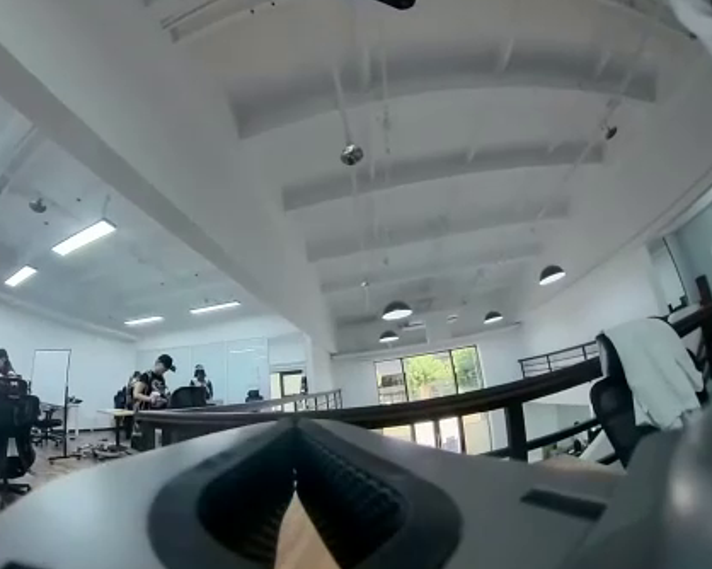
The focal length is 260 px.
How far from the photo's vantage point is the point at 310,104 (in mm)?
2302

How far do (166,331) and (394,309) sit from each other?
18.235 ft

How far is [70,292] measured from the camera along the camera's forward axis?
339.7 centimetres

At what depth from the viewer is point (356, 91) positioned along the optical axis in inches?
91.48

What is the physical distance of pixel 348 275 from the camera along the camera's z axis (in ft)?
19.098

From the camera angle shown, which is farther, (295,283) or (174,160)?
(295,283)

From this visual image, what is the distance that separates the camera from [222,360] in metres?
5.254

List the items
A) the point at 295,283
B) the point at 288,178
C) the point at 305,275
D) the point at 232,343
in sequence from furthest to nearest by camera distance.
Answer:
the point at 232,343, the point at 305,275, the point at 295,283, the point at 288,178

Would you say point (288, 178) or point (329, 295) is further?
point (329, 295)

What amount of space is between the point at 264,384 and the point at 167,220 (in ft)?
15.516

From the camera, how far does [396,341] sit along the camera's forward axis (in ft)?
21.814

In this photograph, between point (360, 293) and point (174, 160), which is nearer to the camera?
point (174, 160)

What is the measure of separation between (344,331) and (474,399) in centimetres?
600.7

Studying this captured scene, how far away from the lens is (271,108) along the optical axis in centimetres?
225.2

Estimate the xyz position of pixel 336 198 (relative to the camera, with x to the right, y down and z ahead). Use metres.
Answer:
(-0.249, -1.225, 3.573)

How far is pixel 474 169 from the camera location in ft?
12.019

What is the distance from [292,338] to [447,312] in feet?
13.446

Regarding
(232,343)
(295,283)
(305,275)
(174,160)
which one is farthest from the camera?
(232,343)

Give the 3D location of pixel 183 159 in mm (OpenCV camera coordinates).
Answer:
(-1088, -853, 1336)

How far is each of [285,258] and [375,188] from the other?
162.0cm

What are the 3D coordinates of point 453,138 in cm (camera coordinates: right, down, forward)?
(138.3, -192.8, 325.7)

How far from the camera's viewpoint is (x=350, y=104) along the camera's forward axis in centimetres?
230.4

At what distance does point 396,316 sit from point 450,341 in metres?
2.776
